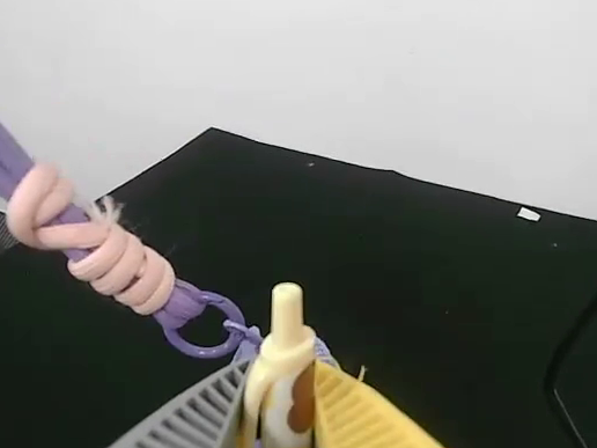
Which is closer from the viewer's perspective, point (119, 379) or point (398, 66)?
point (119, 379)

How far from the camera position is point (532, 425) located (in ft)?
1.152

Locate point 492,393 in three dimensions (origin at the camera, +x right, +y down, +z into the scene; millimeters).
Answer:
(134, 117, 370)

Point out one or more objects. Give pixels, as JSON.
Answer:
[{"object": "pink coiled cord", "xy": [115, 263]}]

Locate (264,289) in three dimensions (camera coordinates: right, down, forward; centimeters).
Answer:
(-2.9, 5.6, 45.0)

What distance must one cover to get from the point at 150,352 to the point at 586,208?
444mm

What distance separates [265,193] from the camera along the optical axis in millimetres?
553

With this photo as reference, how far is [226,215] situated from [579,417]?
1.115 ft

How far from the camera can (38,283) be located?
46.3cm

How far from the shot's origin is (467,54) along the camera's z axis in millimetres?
528

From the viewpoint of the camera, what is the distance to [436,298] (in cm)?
43.6

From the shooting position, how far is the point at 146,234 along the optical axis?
0.507 m

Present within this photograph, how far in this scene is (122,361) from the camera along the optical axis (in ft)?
1.312

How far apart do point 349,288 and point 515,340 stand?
0.437 ft

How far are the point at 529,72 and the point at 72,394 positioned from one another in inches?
19.00

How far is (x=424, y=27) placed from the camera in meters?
0.541
